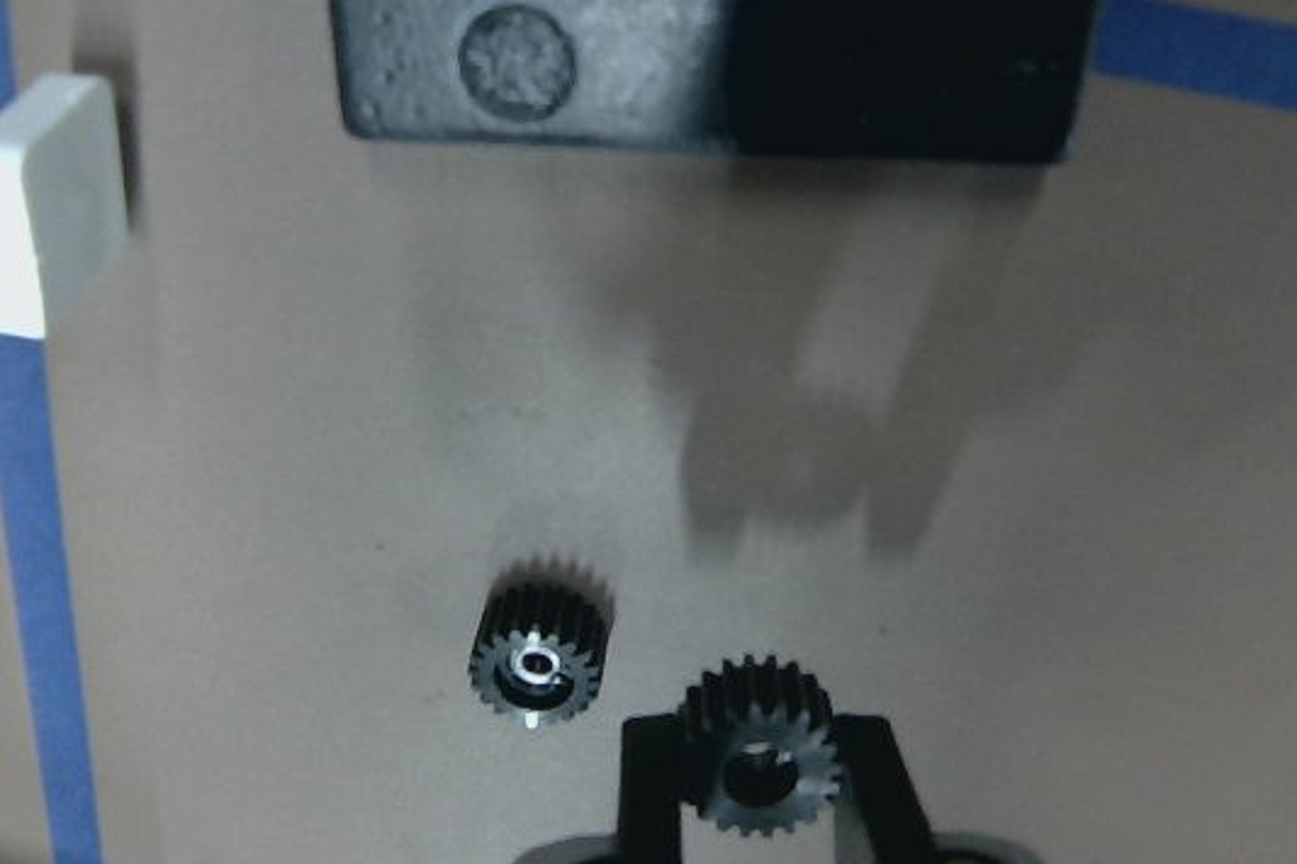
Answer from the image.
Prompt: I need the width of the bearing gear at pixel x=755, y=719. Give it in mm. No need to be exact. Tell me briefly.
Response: Looks like 18 millimeters.

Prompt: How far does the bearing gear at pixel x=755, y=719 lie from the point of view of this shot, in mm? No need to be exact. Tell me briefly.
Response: I'd estimate 145 millimeters.

